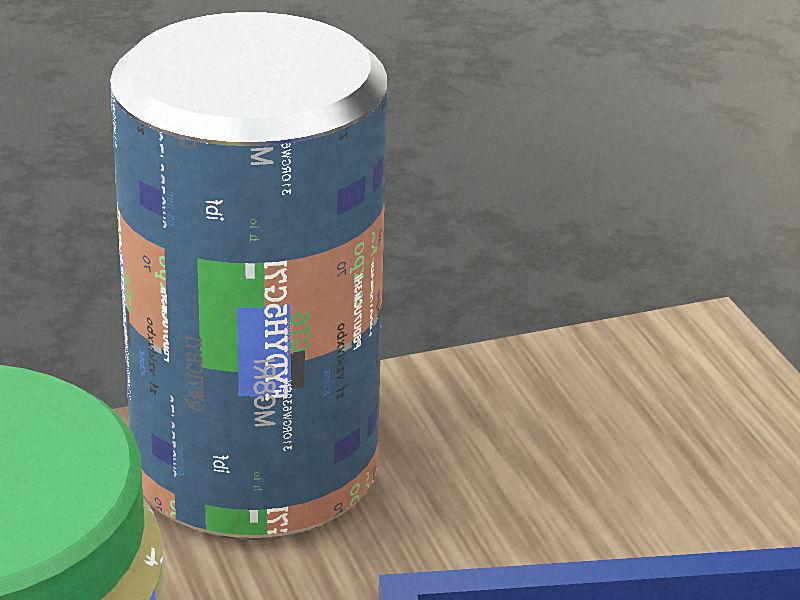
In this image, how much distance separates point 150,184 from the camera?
0.466 meters

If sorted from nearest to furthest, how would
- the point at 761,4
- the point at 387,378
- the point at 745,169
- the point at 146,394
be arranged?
the point at 146,394
the point at 387,378
the point at 745,169
the point at 761,4

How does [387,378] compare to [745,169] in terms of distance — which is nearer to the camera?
[387,378]

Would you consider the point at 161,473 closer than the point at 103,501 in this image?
No

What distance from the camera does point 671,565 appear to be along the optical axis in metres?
0.411

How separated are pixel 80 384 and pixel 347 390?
0.110 meters

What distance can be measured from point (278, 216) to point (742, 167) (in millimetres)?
281

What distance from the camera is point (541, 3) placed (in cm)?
81.5

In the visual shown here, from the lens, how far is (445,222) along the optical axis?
662 mm

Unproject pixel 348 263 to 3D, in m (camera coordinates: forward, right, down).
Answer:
(0.481, -0.012, -0.009)

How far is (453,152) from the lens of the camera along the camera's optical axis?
703mm

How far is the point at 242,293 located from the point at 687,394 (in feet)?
0.535

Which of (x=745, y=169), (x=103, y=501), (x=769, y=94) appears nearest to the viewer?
(x=103, y=501)

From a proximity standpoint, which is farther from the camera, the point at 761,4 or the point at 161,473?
the point at 761,4

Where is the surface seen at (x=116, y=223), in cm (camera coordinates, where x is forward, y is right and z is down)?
(65.5, -9.3, -2.5)

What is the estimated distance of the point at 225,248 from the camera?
1.529ft

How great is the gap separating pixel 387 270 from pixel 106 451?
29.9cm

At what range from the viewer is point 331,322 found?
1.593 ft

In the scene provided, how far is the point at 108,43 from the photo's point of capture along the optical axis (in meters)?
0.772

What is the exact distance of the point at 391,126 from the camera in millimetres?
719

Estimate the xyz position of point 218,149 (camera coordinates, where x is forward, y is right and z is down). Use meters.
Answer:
(0.453, -0.041, -0.034)

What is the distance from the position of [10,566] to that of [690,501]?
261 mm

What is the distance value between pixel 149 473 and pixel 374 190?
9.9 centimetres
